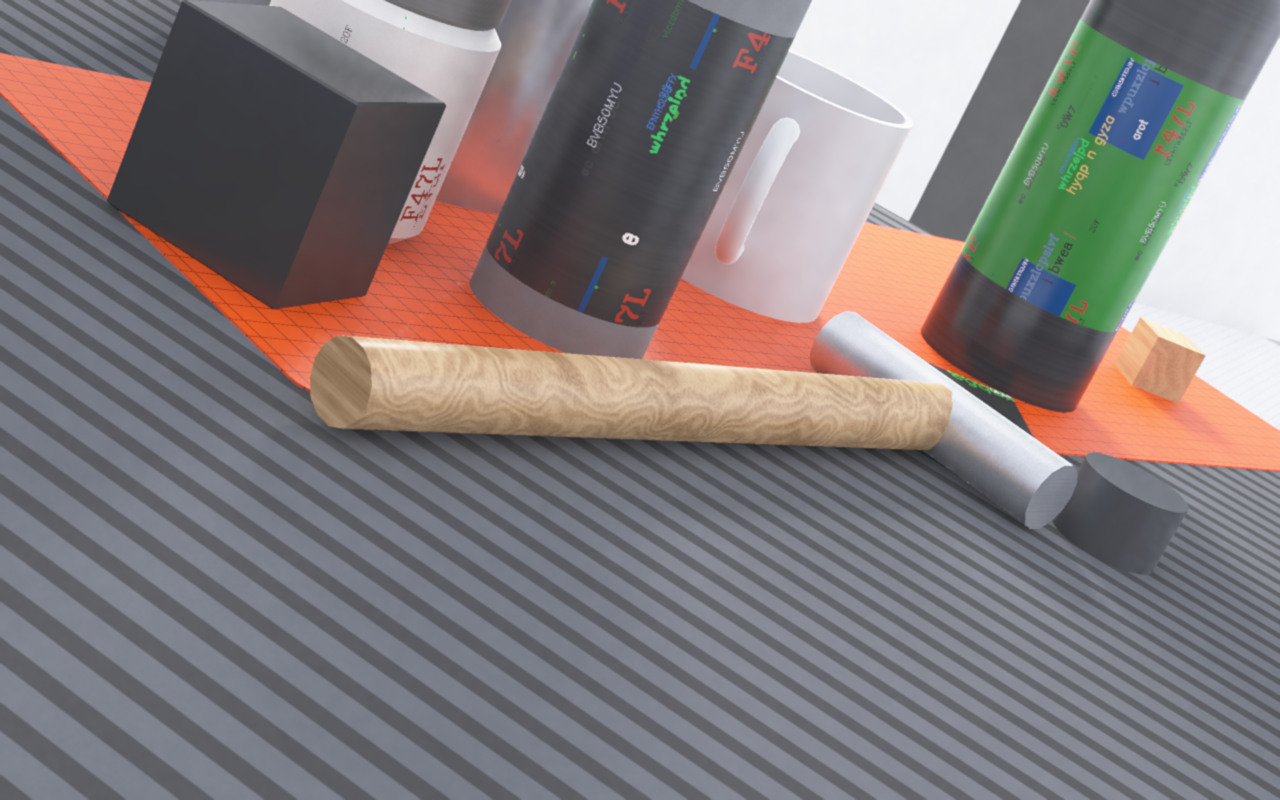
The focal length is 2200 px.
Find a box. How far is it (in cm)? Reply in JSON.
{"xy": [274, 153], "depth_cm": 64.1}
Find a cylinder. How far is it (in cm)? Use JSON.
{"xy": [1121, 514], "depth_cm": 77.4}
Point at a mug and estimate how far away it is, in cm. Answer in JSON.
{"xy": [798, 193], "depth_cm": 85.7}
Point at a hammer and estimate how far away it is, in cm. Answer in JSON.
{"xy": [698, 404], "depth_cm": 67.8}
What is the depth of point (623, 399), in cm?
65.1
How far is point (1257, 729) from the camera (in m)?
0.690
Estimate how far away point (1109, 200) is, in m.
0.900
